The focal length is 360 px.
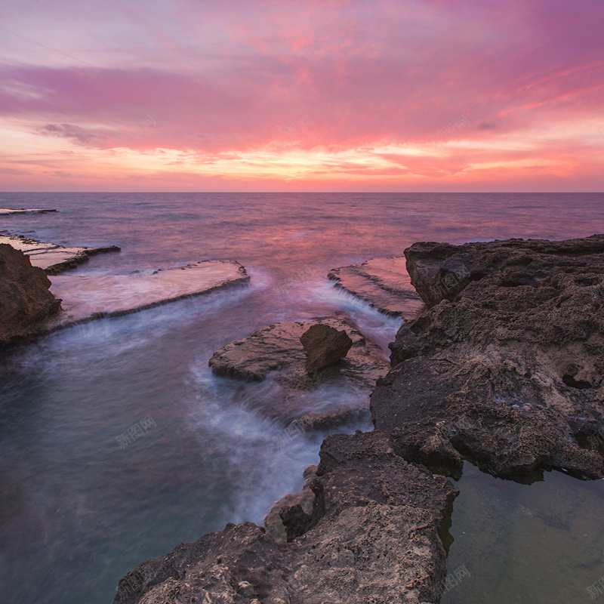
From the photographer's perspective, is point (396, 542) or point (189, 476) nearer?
point (396, 542)

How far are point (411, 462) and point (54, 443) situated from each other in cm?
525

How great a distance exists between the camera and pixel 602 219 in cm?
4641

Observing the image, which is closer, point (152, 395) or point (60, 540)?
point (60, 540)

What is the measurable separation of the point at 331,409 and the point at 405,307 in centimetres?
551

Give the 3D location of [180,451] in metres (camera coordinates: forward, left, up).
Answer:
(5.31, 1.79, -2.20)

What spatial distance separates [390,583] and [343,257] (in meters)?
18.5

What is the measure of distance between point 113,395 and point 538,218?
53.7 m

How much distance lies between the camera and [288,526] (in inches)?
132

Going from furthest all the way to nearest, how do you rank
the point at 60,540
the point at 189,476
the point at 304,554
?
the point at 189,476, the point at 60,540, the point at 304,554

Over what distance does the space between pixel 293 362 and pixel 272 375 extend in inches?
20.9

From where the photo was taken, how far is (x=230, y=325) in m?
10.1

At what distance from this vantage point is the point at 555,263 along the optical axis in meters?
6.48

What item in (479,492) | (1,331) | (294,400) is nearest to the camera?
(479,492)

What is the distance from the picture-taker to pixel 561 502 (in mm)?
3223

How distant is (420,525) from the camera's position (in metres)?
2.59

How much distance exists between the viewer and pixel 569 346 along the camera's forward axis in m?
4.52

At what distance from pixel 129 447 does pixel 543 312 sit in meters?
6.23

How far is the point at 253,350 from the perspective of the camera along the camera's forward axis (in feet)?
24.8

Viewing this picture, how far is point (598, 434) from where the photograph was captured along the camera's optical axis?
385cm

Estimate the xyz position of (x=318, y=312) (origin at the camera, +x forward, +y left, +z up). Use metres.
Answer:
(10.97, -0.51, -0.33)

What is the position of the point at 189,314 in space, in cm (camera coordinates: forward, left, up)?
(1064, 331, -37)

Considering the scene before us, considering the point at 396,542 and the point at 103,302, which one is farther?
the point at 103,302
